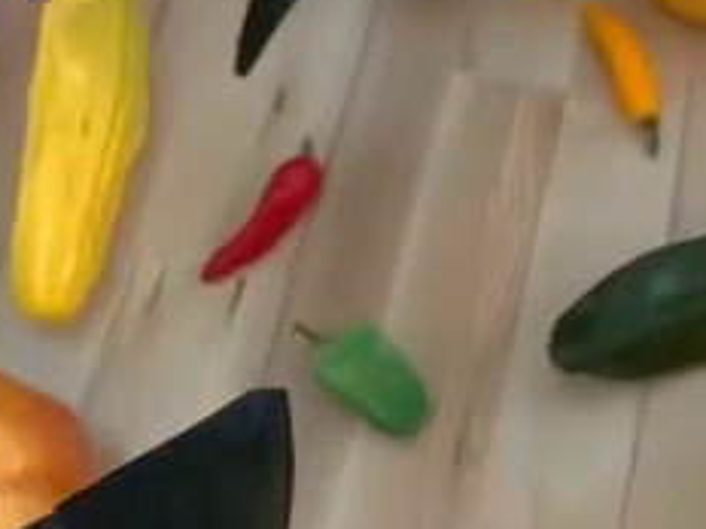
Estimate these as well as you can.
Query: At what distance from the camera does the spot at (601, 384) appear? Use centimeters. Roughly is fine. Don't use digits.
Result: Thirty-one centimetres
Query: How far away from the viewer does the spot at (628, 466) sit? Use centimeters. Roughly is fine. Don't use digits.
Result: Thirty centimetres
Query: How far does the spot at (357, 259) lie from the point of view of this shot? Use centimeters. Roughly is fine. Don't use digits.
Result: Thirty-four centimetres
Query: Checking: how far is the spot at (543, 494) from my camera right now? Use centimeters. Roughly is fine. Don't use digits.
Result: Thirty centimetres
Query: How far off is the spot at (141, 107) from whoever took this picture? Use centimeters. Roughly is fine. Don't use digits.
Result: Thirty-five centimetres
